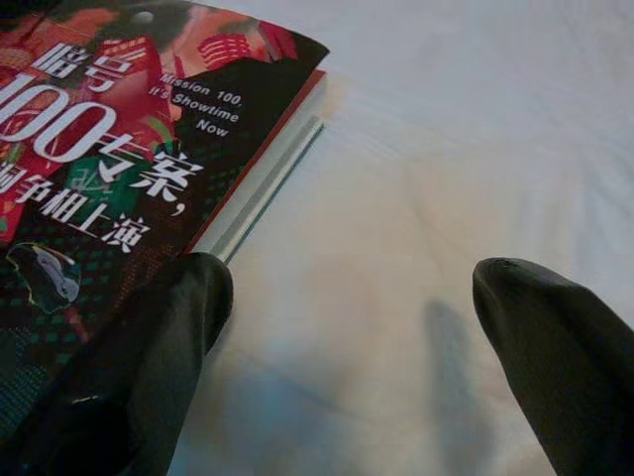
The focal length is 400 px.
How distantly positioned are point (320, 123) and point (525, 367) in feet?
0.368

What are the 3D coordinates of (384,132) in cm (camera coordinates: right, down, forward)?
(2.8, -4.0, 15.9)

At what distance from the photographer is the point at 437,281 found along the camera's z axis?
13.0 centimetres

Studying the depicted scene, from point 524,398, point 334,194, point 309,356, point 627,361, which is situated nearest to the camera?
point 627,361

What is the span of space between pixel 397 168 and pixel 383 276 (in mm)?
45

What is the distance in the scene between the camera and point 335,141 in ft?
0.513

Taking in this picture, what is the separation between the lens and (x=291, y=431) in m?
0.110

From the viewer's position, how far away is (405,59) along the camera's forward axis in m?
0.182

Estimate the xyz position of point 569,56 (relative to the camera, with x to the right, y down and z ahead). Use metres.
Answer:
(0.133, -0.093, 0.208)

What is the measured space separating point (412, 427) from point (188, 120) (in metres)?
0.118

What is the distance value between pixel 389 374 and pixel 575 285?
0.192ft

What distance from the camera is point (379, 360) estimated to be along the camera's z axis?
11.9 centimetres

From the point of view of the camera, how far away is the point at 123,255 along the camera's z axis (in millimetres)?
108

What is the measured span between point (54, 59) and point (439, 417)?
179 mm

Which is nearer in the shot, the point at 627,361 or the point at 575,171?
the point at 627,361

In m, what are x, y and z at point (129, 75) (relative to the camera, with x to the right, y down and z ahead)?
(-0.068, -0.058, 0.146)

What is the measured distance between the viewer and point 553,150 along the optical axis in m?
0.166

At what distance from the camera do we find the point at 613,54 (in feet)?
0.712

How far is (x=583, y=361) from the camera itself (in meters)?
0.064

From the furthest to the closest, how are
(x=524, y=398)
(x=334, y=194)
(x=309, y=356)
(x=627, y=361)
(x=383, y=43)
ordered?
1. (x=383, y=43)
2. (x=334, y=194)
3. (x=309, y=356)
4. (x=524, y=398)
5. (x=627, y=361)

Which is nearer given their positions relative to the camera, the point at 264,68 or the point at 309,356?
the point at 309,356

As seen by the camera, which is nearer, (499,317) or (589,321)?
(589,321)

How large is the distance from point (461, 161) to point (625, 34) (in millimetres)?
171
